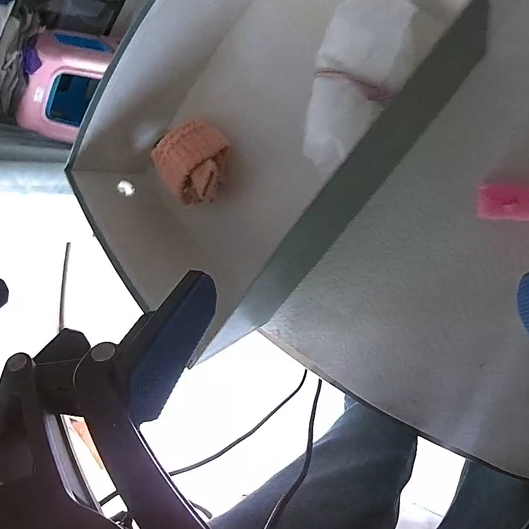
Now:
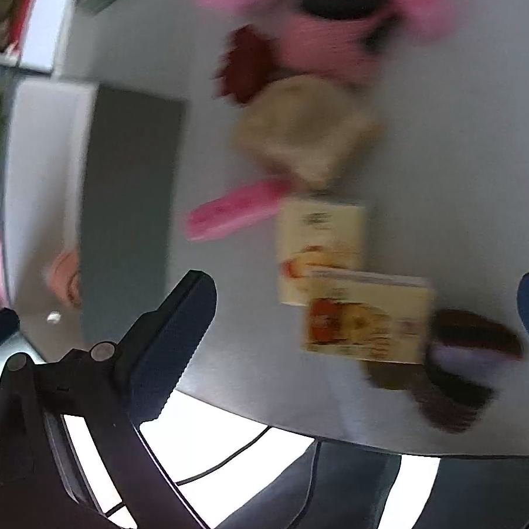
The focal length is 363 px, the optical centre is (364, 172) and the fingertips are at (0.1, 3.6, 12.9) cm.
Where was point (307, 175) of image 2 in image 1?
out of view
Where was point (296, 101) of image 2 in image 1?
out of view
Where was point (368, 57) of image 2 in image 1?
out of view
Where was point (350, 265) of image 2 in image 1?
out of view
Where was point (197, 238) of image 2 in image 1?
[487, 216]
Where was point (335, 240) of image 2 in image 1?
out of view
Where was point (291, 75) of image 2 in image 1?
out of view
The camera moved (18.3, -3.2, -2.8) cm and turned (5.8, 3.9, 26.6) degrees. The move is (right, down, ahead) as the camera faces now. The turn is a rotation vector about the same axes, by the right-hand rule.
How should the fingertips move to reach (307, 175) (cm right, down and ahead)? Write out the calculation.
Match in image 1: out of view, so can't triangulate
Depth ≈ 21.5 cm
Right of the camera = (x − centre x) × depth / focal length = (307 − 364) × 21.5 / 363 = -3.4 cm
Down from the camera = (y − centre y) × depth / focal length = (175 − 172) × 21.5 / 363 = 0.2 cm
From the fingertips = (right, down, depth) − fingertips = (-3.4, 0.2, 21.5) − (0.1, 3.6, 12.9) = (-3.5, -3.4, 8.6) cm
Would the fingertips close on that exact spot? no
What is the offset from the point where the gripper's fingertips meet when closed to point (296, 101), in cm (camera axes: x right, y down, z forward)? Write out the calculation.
Match in image 1: out of view, so can't triangulate
Depth ≈ 20.8 cm
Right of the camera ≈ -4.0 cm
Down from the camera ≈ -4.2 cm
From the fingertips = (right, down, depth) − fingertips = (-4.0, -4.2, 20.8) − (0.1, 3.6, 12.9) = (-4.1, -7.8, 7.9) cm
Would the fingertips close on that exact spot? no
